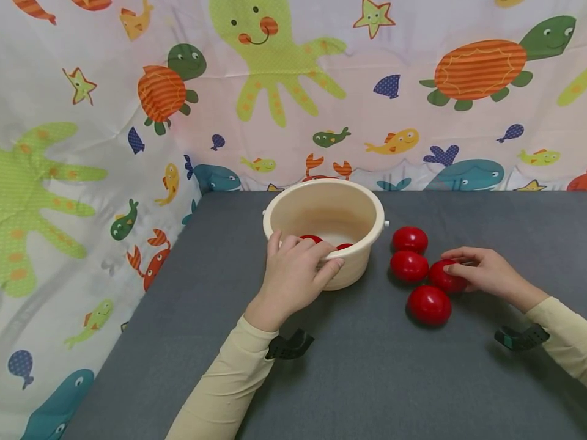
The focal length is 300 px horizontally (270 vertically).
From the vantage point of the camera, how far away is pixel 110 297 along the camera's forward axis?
529 millimetres

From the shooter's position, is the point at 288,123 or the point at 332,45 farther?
the point at 288,123

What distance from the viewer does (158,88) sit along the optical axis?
2.026ft

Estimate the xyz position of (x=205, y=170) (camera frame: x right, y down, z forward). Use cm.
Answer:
(-22.6, -14.3, 80.1)

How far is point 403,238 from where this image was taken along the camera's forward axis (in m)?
0.56

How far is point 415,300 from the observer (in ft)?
1.53

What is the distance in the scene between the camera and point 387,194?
0.72 metres

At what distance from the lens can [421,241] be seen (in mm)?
546

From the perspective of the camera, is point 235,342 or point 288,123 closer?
point 235,342

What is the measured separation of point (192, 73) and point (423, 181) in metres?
0.55

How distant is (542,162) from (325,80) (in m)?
0.50

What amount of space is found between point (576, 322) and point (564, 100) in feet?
1.47

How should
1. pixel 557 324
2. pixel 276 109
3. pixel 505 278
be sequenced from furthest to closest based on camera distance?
pixel 276 109, pixel 505 278, pixel 557 324

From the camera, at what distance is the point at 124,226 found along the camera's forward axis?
1.863ft

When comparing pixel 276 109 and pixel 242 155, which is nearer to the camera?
pixel 276 109

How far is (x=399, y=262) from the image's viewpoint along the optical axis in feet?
1.68

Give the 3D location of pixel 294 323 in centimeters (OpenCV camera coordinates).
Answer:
(0.2, 19.7, 50.9)

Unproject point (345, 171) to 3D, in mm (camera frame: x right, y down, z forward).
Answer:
(126, -129, 704)

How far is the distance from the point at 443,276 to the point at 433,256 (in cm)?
6.7

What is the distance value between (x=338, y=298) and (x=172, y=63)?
0.58 m

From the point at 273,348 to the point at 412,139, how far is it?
51.6 centimetres

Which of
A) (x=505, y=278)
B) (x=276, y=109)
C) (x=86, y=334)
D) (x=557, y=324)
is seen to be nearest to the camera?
(x=557, y=324)

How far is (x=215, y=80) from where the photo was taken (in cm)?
59.8
